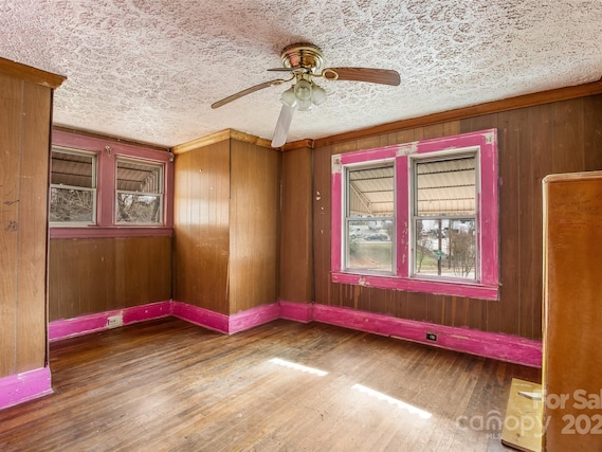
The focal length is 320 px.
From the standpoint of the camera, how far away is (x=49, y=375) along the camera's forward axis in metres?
2.62

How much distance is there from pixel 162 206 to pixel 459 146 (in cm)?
422

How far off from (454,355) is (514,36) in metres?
2.89

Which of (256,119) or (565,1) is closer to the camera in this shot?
(565,1)

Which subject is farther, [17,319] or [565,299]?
[17,319]

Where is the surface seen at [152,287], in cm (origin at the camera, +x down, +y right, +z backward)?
(92, -222, -477)

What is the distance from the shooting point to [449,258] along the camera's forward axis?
3639mm

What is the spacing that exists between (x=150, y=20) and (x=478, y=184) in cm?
323

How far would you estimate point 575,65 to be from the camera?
96.3 inches

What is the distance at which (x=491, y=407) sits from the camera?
2350mm

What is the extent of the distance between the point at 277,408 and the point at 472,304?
7.54ft

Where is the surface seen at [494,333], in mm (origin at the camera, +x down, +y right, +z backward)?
(1105, 1985, -3224)

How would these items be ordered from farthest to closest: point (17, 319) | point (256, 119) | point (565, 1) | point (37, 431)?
point (256, 119), point (17, 319), point (37, 431), point (565, 1)

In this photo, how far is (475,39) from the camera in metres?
2.11

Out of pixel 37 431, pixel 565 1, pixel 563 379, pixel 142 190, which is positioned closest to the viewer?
pixel 563 379

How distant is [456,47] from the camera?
2.19 metres

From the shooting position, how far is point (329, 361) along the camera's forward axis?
10.5 feet

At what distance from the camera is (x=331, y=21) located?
1911 mm

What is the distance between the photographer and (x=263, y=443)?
6.50ft

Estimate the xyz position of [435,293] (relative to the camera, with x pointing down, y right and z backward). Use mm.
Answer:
(770, 1532, -3590)

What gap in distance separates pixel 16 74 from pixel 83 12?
116cm

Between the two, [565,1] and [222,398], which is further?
[222,398]

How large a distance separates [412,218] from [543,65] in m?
1.86
